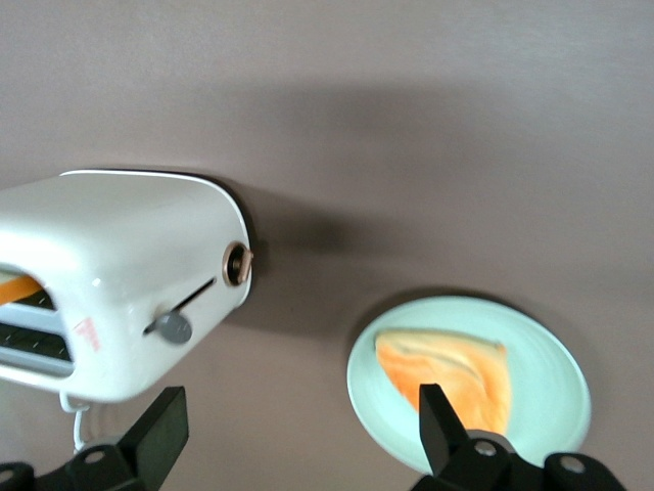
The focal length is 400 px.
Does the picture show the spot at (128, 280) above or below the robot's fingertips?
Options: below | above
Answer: above
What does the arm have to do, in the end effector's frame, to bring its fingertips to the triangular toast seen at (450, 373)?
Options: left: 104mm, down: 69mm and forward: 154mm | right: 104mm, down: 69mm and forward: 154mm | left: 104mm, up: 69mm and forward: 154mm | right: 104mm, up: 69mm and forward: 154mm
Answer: right: 104mm, down: 69mm and forward: 154mm
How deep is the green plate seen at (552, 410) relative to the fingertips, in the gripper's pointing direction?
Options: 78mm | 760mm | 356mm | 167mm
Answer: 167mm
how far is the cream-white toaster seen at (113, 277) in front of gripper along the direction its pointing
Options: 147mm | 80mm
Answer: 80mm
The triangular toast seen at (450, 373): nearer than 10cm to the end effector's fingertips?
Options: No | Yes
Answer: No
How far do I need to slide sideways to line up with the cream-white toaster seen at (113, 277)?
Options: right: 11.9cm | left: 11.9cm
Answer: left: 11.9cm
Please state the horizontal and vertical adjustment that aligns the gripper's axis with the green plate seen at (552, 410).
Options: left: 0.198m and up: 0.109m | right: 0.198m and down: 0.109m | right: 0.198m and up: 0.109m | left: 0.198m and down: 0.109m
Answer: right: 0.198m and down: 0.109m
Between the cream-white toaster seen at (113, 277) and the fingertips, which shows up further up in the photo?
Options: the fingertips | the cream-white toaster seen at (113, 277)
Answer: the cream-white toaster seen at (113, 277)
